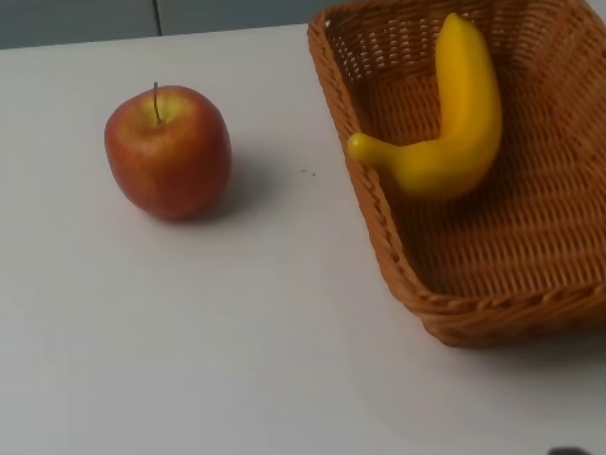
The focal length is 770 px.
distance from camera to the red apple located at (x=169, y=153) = 46.2 cm
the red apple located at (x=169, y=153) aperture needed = 7.7 cm
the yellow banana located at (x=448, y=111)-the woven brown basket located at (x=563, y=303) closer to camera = The woven brown basket
